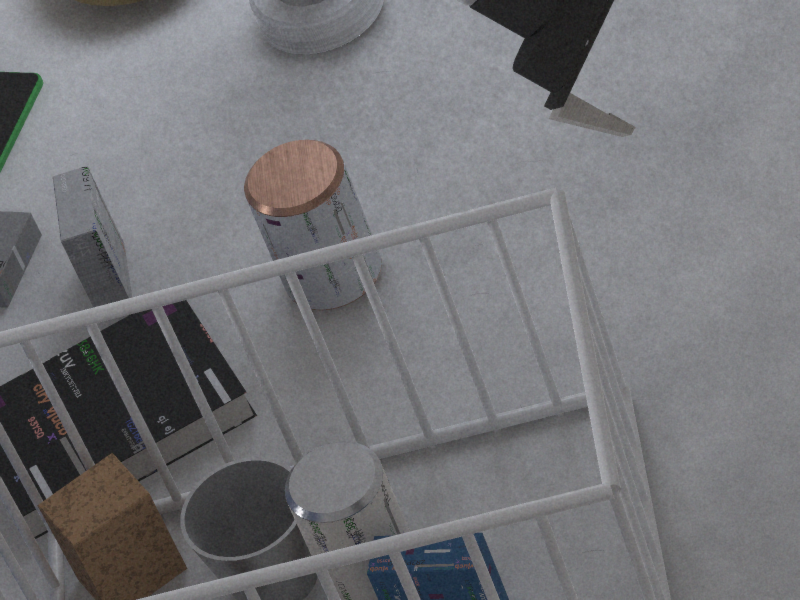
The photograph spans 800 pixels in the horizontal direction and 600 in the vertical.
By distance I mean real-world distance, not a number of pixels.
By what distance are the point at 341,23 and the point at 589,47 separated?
1.563 feet

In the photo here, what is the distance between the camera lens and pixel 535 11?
85.72 inches

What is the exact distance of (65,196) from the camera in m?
2.500

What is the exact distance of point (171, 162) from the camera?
103.39 inches

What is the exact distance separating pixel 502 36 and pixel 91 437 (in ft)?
1.541

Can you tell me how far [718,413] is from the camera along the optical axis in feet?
7.602

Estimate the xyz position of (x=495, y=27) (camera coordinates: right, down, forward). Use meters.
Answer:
(0.074, -0.210, 2.631)

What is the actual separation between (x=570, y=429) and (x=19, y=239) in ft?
1.596

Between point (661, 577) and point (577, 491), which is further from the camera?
point (661, 577)

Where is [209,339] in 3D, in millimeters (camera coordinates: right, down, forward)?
(-137, 28, 2451)

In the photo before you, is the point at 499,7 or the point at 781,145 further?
the point at 781,145

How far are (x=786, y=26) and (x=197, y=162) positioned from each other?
1.511ft

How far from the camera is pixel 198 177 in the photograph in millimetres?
2607

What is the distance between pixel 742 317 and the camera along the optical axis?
7.772 ft

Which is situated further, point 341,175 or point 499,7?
point 341,175

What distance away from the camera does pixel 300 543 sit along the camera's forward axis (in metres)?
2.263

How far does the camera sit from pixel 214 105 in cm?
265.6
